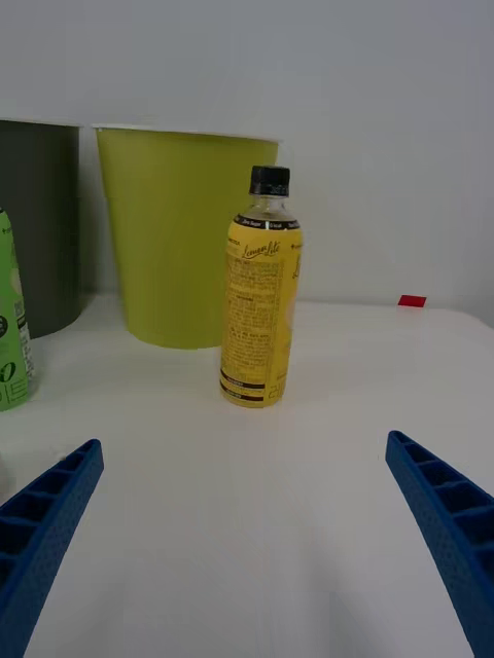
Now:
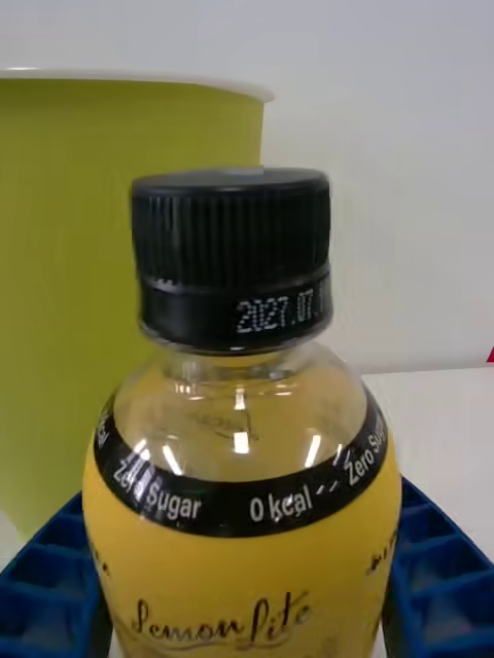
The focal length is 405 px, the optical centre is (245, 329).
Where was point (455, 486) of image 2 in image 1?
[358, 343]
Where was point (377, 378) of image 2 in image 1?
[329, 305]
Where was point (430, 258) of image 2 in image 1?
[364, 234]
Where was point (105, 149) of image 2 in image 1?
[227, 157]
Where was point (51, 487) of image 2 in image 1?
[171, 298]
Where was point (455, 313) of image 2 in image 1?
[378, 269]
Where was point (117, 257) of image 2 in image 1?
[222, 195]
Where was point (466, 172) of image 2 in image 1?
[384, 186]
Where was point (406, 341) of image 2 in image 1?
[348, 285]
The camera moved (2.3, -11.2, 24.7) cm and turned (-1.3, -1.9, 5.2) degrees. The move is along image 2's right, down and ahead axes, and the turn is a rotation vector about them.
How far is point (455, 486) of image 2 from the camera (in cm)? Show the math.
Match in image 1: (358, 343)
Lens distortion: small
With the camera's turn undone = (358, 343) rotated by (1.3, 1.9, -5.2) degrees = (373, 323)
Parallax in y = 323 - 486 = -163 px
Pixels from centre = 323 - 329 = -6 px
Depth = (focal length × move down - pixels from centre × move ahead) / parallax = (405 × (-11.2) - (-6) × 24.7) / (-163) = (-4536 - (-148.2)) / (-163) = -4387.8 / (-163) = 26.9 cm
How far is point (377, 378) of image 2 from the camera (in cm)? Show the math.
Match in image 1: (329, 305)
Lens distortion: small
With the camera's turn undone = (329, 305) rotated by (1.3, 1.9, -5.2) degrees = (340, 287)
Parallax in y = 287 - 378 = -91 px
Pixels from centre = 287 - 329 = -42 px
Depth = (focal length × move down - pixels from centre × move ahead) / parallax = (405 × (-11.2) - (-42) × 24.7) / (-91) = (-4536 - (-1037.4)) / (-91) = -3498.6 / (-91) = 38.4 cm
